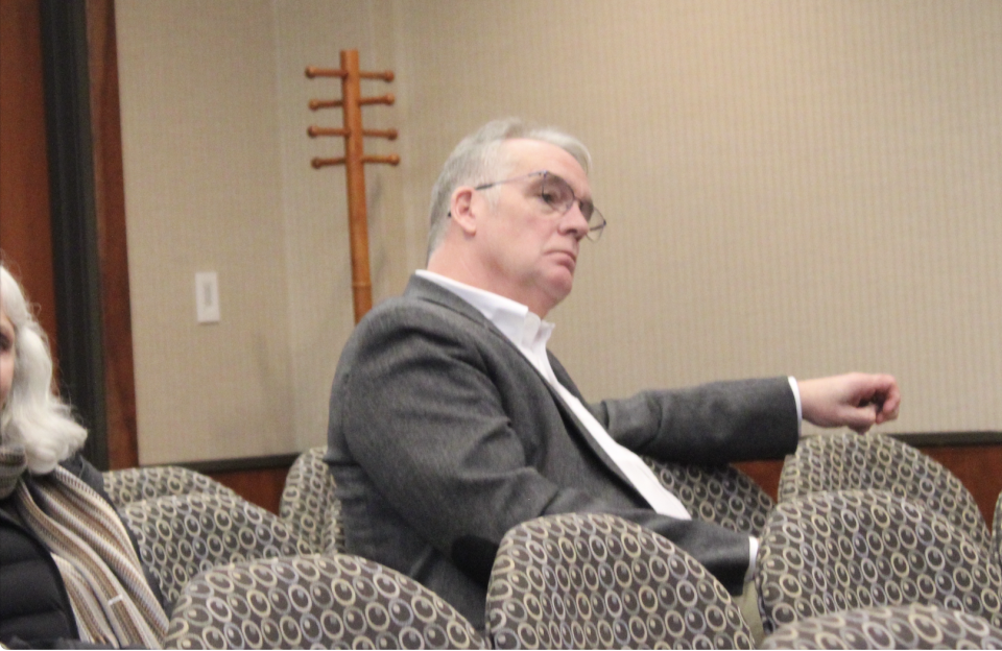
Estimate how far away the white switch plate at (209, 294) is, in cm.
758.5
